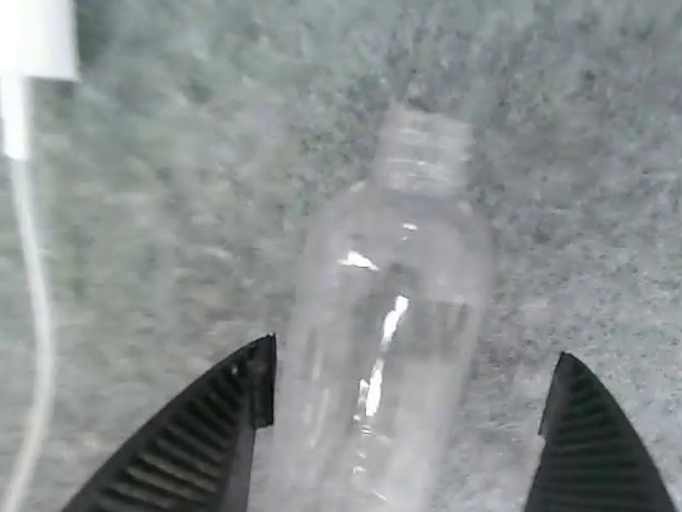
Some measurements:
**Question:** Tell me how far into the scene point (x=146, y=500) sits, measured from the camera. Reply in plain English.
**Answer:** Looks like 82 mm.

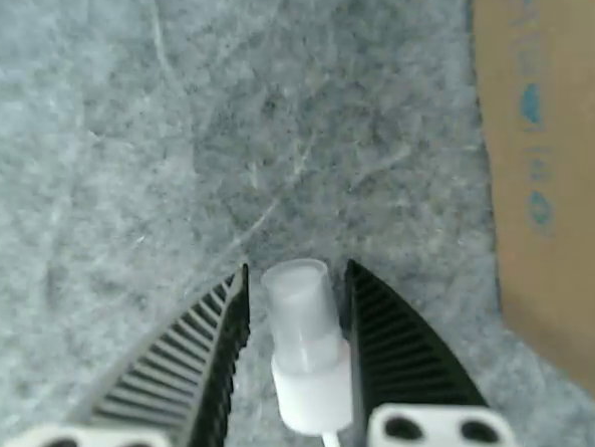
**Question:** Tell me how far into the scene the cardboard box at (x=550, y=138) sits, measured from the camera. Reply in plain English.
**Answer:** Looks like 88 mm.

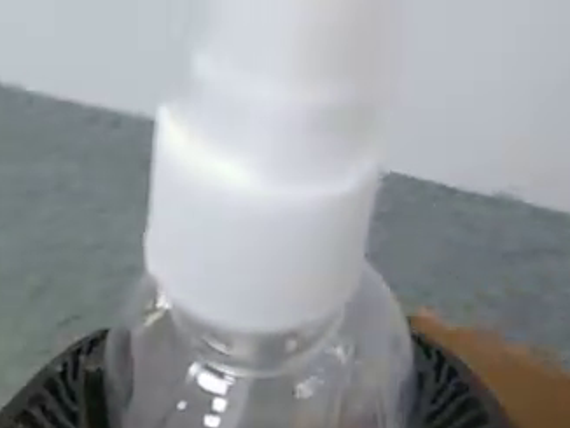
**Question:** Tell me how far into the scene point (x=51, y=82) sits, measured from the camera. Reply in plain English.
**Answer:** Looks like 467 mm.

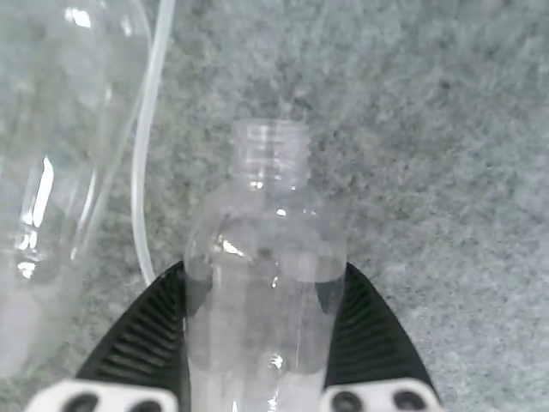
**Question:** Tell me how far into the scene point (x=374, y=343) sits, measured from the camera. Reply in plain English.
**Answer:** Looks like 92 mm.

